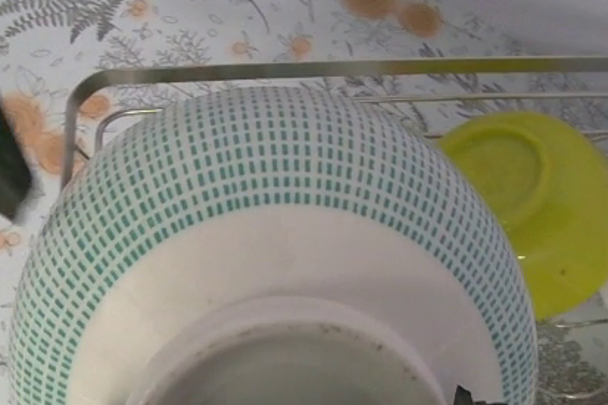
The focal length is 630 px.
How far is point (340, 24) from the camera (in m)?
0.44
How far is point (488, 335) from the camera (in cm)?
10.6
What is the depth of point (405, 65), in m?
0.31
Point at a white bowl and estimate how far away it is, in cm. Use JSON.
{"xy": [268, 193], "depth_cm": 10.0}
